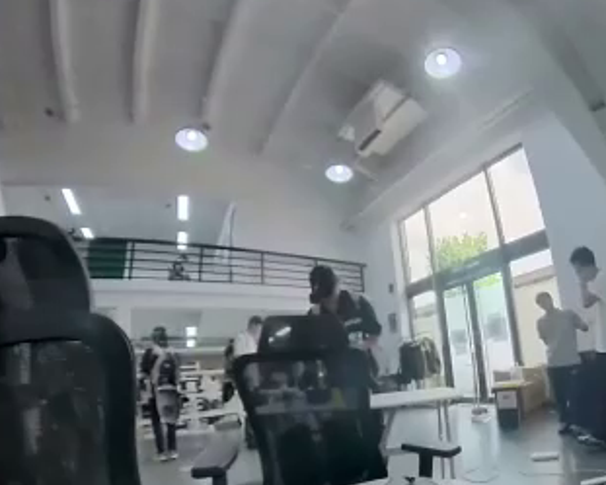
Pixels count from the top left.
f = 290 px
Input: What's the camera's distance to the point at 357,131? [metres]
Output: 5.22 m
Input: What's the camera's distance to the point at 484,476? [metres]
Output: 1.35 m
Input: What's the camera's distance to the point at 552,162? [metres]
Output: 3.32 m
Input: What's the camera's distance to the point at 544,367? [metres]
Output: 2.85 m
